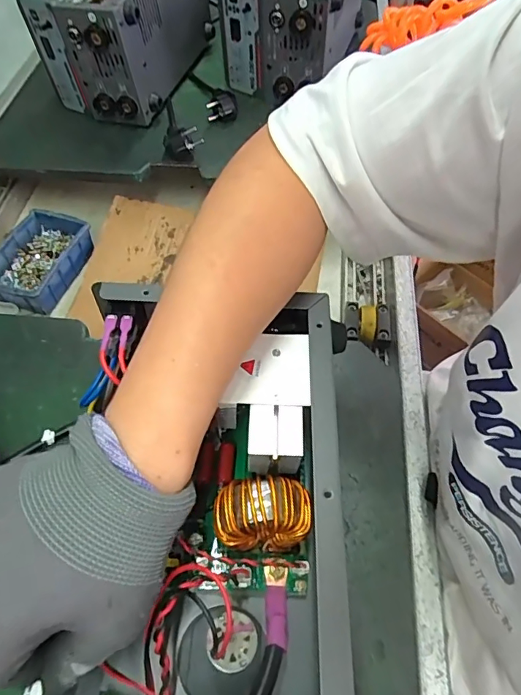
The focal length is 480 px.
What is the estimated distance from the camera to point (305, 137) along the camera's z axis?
0.273 m

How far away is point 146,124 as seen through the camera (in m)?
0.710

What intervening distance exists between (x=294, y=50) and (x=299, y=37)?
0.021 meters

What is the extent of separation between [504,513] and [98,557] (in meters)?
0.223

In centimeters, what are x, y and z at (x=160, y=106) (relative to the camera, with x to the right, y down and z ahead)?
(-15.0, -36.2, 71.5)

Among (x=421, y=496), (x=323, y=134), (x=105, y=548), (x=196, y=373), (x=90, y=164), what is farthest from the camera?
(x=90, y=164)

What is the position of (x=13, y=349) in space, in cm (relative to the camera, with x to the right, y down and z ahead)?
(-26.0, 0.2, 50.7)

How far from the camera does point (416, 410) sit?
1.515ft

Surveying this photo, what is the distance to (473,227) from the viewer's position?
0.968 feet

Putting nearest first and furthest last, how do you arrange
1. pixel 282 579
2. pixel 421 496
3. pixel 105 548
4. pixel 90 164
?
1. pixel 105 548
2. pixel 282 579
3. pixel 421 496
4. pixel 90 164

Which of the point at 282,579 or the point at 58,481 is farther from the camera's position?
the point at 282,579

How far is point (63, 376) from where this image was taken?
1.598 ft

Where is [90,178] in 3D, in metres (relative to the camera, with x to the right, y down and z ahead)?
(-0.242, -0.240, 0.680)

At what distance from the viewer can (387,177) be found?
0.879 ft

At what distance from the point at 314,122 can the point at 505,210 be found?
116 millimetres

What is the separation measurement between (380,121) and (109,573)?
0.253 metres

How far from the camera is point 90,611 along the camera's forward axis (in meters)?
0.198

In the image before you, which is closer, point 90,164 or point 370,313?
point 370,313

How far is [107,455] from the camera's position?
21.2 cm

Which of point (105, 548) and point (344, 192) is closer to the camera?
point (105, 548)

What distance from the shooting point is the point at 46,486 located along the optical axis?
0.679 feet

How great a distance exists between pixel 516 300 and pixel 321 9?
0.571 meters

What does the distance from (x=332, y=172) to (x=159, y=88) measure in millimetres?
548
